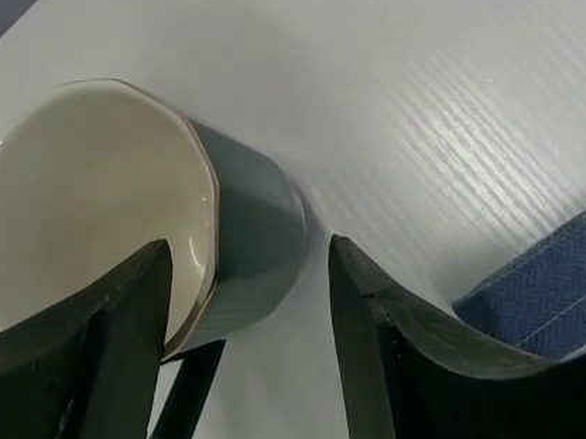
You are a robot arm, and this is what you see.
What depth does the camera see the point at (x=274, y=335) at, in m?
0.238 metres

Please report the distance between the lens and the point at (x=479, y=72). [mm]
219 millimetres

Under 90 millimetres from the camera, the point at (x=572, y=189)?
No

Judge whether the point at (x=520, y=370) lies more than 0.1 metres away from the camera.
No

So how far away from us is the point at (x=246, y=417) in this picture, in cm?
24.1 centimetres

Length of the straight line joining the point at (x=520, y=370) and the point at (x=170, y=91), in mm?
230 millimetres

